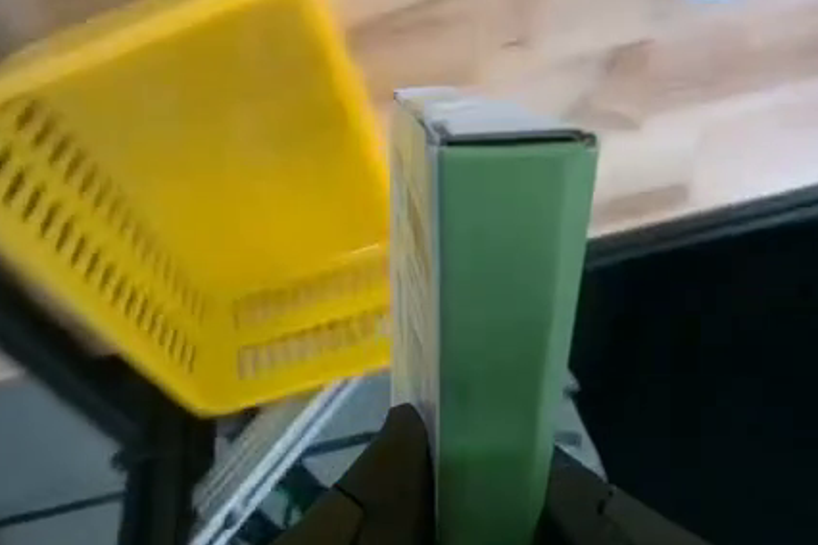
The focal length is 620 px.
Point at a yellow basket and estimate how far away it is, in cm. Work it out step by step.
Pixel: (152, 162)
Opposite edges: (25, 278), (376, 137)
Apparent span = √((376 - 25)² + (278 - 137)²) = 378 px
Physical span ≈ 13.5 cm
Depth = focal length × physical span / apparent span = 620 × 13.5 / 378 = 22.1 cm
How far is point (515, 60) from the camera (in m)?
0.230
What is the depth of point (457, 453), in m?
0.066
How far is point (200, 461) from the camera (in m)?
0.267
